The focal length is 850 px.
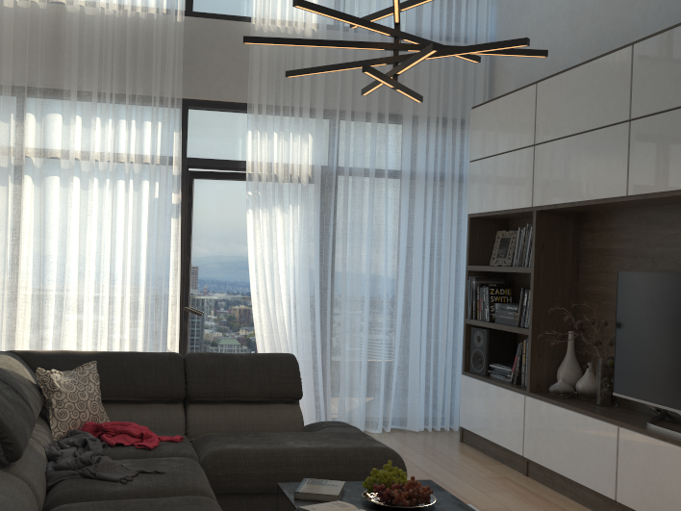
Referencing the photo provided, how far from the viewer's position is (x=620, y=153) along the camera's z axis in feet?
14.9

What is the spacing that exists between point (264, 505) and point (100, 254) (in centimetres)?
277

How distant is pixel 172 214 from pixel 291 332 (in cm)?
123

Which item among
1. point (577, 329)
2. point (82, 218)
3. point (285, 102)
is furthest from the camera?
point (285, 102)

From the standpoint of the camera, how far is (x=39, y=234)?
5881 mm

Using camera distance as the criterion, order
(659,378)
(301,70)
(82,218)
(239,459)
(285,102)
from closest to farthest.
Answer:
1. (301,70)
2. (239,459)
3. (659,378)
4. (82,218)
5. (285,102)

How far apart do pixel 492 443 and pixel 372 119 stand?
2.54 metres

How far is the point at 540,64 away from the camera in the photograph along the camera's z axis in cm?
614

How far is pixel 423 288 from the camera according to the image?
6687 millimetres

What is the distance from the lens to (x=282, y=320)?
6201 millimetres

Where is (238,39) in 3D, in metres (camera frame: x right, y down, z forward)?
(-0.78, -1.63, 6.45)

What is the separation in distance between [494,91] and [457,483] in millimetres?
3183

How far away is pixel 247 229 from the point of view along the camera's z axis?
20.6 feet

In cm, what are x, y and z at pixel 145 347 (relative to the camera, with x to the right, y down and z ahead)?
(-141, 67, 609)

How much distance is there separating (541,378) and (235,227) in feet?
8.65

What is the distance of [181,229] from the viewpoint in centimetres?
639

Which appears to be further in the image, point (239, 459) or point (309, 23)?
point (309, 23)

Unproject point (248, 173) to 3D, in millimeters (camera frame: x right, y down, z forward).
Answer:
(-690, -613, 6375)

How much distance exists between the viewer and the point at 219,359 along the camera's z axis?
471 centimetres

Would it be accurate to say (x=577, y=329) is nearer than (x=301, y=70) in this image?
No

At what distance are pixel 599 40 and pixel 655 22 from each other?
1.82 feet

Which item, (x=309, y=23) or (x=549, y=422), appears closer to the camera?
(x=549, y=422)

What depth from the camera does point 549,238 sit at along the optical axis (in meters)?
5.46
